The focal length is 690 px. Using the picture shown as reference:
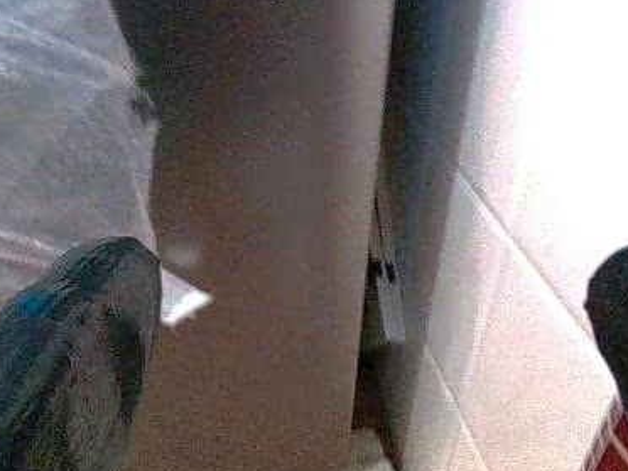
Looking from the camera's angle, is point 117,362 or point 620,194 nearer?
point 117,362

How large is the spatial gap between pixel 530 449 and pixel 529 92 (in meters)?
0.292

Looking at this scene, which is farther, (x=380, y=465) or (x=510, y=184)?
(x=380, y=465)

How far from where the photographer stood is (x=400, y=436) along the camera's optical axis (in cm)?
90.2

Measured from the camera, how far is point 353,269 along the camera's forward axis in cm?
66.3

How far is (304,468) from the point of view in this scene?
85.1 cm

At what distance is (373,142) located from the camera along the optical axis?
0.590m

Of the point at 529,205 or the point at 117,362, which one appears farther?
the point at 529,205

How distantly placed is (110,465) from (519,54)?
0.525 m

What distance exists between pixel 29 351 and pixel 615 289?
0.247 feet

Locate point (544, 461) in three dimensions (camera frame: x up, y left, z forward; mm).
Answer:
(-181, -185, 550)

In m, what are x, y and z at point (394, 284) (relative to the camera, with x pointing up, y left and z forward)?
(-0.059, -0.098, 0.846)

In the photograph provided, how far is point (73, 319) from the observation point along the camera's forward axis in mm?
73

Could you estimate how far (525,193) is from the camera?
548 mm

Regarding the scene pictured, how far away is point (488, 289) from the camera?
24.46 inches

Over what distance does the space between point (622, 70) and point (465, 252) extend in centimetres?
26.8

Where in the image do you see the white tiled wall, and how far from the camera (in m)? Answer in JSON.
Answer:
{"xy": [578, 169], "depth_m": 0.478}

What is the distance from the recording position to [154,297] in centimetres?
10.2
